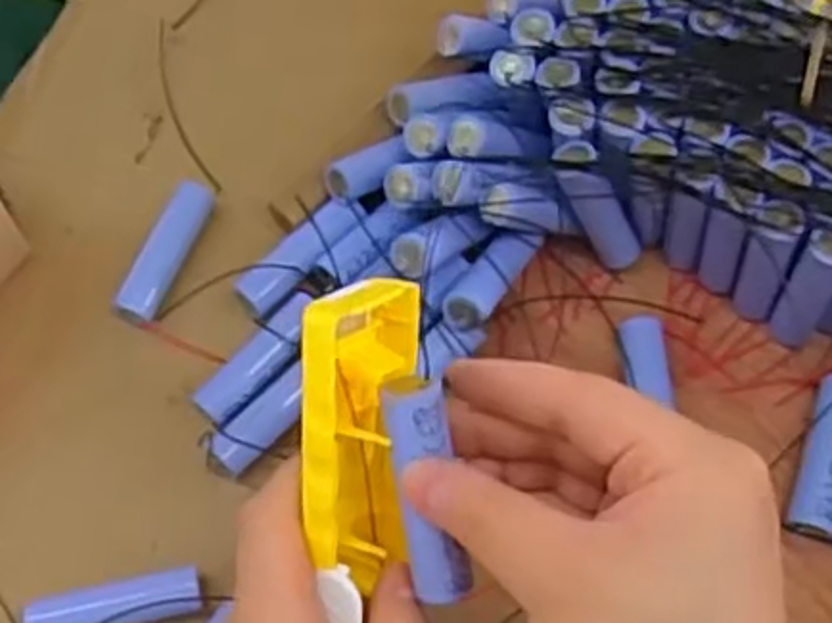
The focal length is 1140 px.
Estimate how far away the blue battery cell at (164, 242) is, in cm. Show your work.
Opposite edges: (203, 183), (128, 319)
Real size ≈ 6.7 cm
Size in the image = √((203 − 128)² + (319 − 183)²) = 155 px
Depth = focal length × real size / size in the image = 1140 × 6.7 / 155 = 49.3 cm
